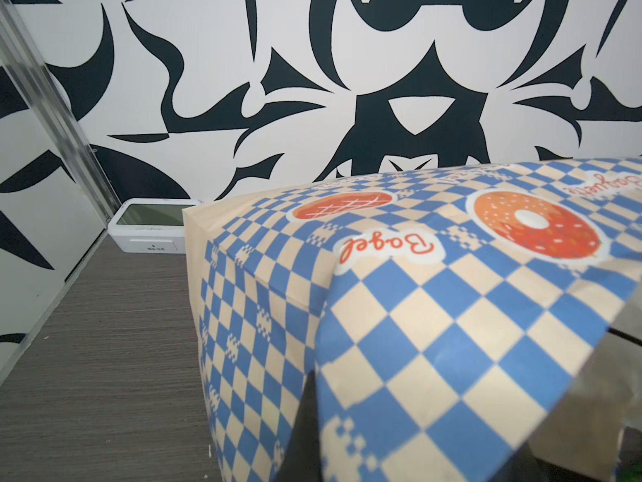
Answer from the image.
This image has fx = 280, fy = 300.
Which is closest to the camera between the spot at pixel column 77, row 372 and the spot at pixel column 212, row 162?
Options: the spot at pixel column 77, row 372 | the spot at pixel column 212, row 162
the spot at pixel column 77, row 372
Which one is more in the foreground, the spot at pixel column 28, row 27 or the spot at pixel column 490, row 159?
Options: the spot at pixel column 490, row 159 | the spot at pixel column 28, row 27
the spot at pixel column 28, row 27
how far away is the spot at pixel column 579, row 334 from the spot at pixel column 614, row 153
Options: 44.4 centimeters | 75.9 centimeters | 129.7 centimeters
75.9 centimeters
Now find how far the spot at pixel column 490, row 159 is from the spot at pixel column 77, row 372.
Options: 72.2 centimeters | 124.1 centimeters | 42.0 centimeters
72.2 centimeters
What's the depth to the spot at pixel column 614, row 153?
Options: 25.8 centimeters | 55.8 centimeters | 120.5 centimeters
55.8 centimeters
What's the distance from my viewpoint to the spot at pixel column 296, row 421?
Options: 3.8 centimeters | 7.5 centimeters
7.5 centimeters
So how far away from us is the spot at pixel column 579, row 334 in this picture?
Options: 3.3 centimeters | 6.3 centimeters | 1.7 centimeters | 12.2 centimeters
6.3 centimeters
